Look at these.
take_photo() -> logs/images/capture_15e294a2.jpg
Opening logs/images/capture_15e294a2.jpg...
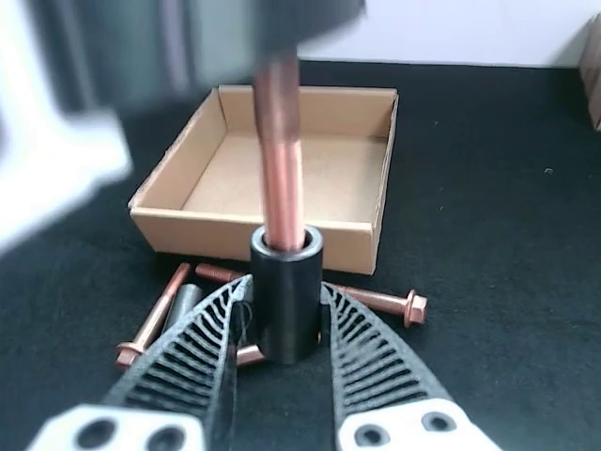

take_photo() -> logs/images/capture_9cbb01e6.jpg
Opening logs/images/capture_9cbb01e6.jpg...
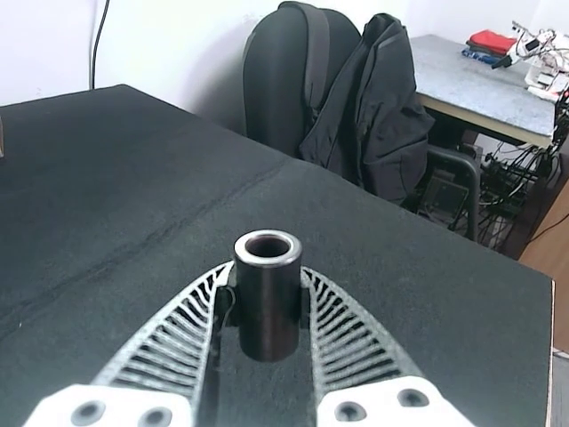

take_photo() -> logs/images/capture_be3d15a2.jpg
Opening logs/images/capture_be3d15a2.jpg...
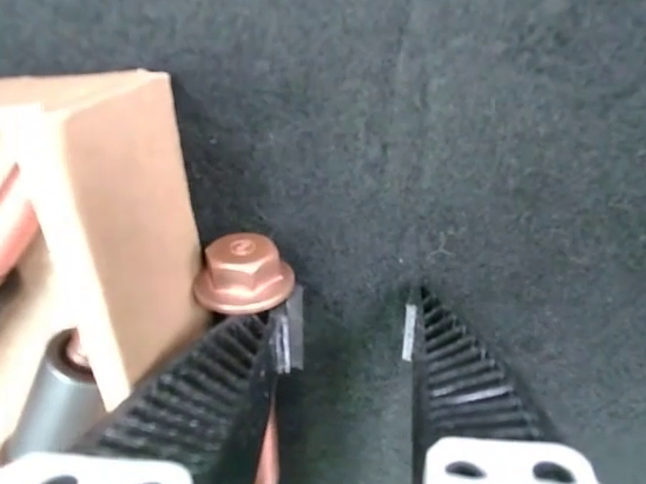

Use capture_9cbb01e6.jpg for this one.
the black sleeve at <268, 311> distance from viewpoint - 4.7 inches
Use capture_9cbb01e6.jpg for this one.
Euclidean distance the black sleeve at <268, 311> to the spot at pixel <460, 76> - 48.9 inches
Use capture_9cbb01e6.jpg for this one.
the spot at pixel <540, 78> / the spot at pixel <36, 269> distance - 49.9 inches
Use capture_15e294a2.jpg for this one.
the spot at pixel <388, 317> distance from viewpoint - 9.8 inches
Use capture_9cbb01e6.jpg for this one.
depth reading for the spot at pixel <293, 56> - 27.9 inches
